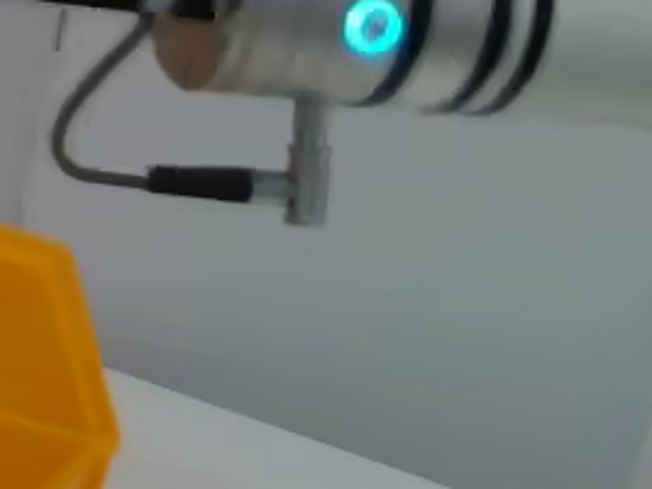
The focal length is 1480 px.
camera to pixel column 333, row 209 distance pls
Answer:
Estimated at 0.855m.
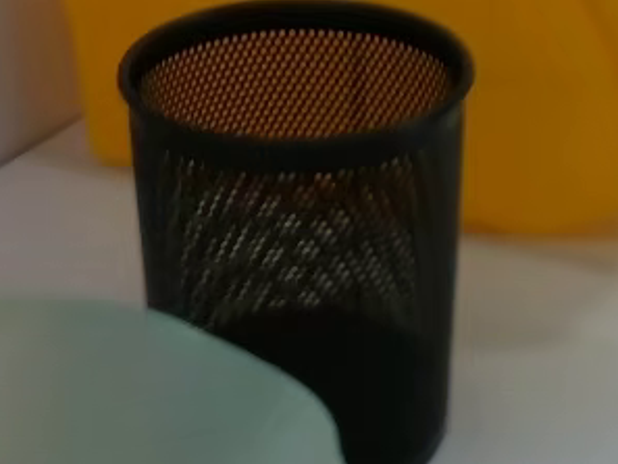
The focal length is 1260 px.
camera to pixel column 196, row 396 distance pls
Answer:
Estimated at 0.280m.
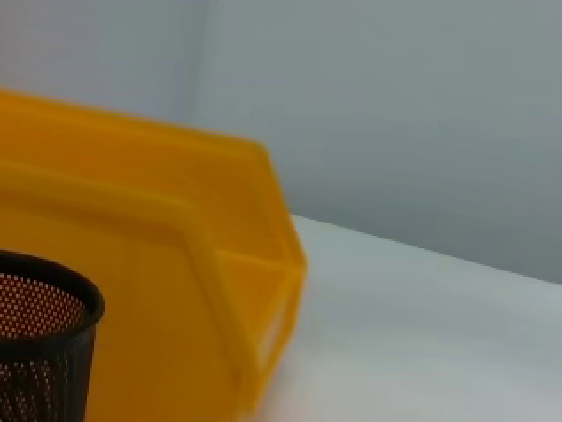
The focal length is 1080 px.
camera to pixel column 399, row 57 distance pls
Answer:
Estimated at 0.889m.
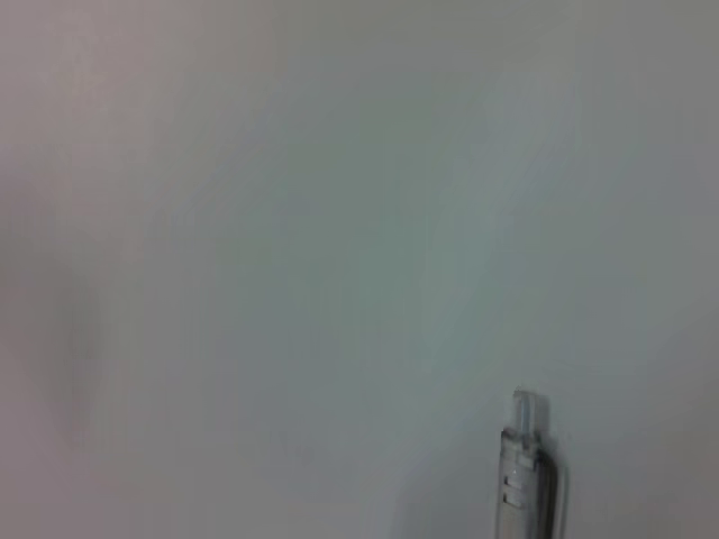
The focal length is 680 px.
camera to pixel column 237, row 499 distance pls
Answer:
Estimated at 0.224m.
